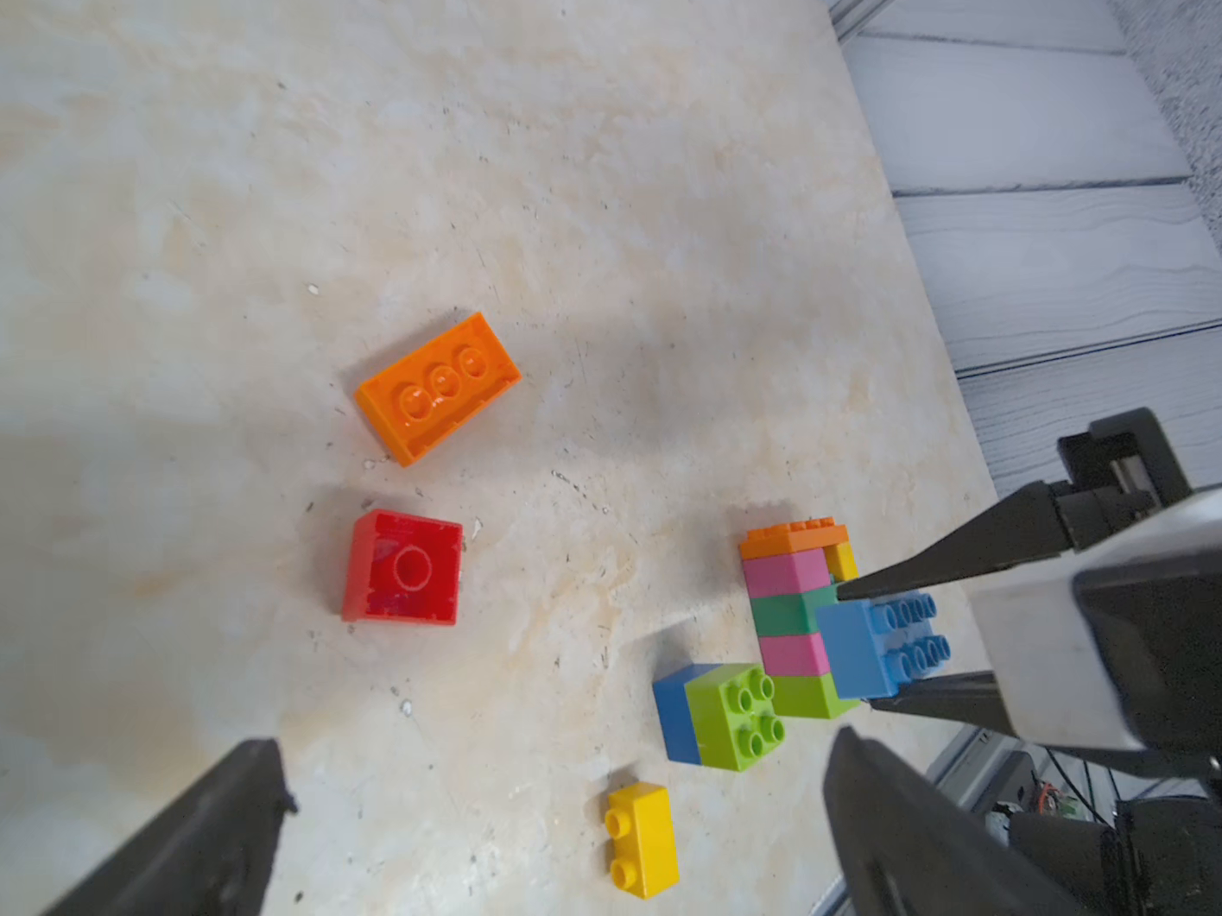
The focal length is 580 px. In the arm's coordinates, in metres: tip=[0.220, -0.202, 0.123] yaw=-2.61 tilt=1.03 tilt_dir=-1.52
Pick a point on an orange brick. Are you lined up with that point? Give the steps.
Orange brick: pixel (421, 400)
Spot straight below the gripper: (322, 725)
Error right in the image ≈ 0.018 m
Error up in the image ≈ 0.101 m
Image right, in the arm's axes = (cos(yaw), sin(yaw)) = (cos(-2.61), sin(-2.61)) = (-0.862, -0.507)
Image up, in the arm's axes = (-sin(yaw), cos(yaw)) = (0.507, -0.862)
Move = error right × image right + error up × image up = 0.018 × (-0.862, -0.507) + 0.101 × (0.507, -0.862) = (0.036, -0.096) m
Goal = tip + move = (0.220, -0.202) + (0.036, -0.096) = (0.256, -0.298) m
Length of the move = √(0.036² + (-0.096)²) = 0.103 m
Lined up (within 0.02 m)? 0.103 ≥ 0.02, so no
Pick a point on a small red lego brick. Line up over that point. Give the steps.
Small red lego brick: pixel (404, 551)
Spot straight below the gripper: (322, 725)
Error right in the image ≈ 0.012 m
Error up in the image ≈ 0.048 m
Image right, in the arm's axes = (cos(yaw), sin(yaw)) = (cos(-2.61), sin(-2.61)) = (-0.862, -0.507)
Image up, in the arm's axes = (-sin(yaw), cos(yaw)) = (0.507, -0.862)
Move = error right × image right + error up × image up = 0.012 × (-0.862, -0.507) + 0.048 × (0.507, -0.862) = (0.014, -0.047) m
Goal = tip + move = (0.220, -0.202) + (0.014, -0.047) = (0.234, -0.249) m
Length of the move = √(0.014² + (-0.047)²) = 0.049 m
Lined up before moving (within 0.02 m)? 0.049 ≥ 0.02, so no
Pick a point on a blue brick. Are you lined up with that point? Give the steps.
Blue brick: pixel (882, 644)
Spot straight below the gripper: (322, 725)
Error right in the image ≈ 0.160 m
Error up in the image ≈ 0.022 m
Image right, in the arm's axes = (cos(yaw), sin(yaw)) = (cos(-2.61), sin(-2.61)) = (-0.862, -0.507)
Image up, in the arm's axes = (-sin(yaw), cos(yaw)) = (0.507, -0.862)
Move = error right × image right + error up × image up = 0.160 × (-0.862, -0.507) + 0.022 × (0.507, -0.862) = (-0.127, -0.100) m
Goal = tip + move = (0.220, -0.202) + (-0.127, -0.100) = (0.093, -0.302) m
Length of the move = √((-0.127)² + (-0.100)²) = 0.162 m
Lined up (within 0.02 m)? 0.162 ≥ 0.02, so no
